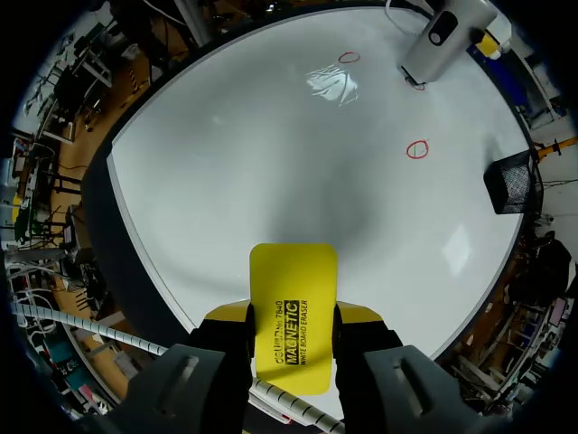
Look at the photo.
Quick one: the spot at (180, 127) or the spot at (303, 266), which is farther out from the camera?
I'd go with the spot at (180, 127).
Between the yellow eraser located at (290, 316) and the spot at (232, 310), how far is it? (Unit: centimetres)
I get 3.1 cm.
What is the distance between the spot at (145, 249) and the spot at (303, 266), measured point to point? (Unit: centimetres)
20.9 cm or so.
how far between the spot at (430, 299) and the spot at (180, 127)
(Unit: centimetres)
About 37.6 cm apart.
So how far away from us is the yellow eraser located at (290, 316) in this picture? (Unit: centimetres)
Roughly 9.4 cm.
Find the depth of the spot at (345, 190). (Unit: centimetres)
Maybe 18.1 cm.
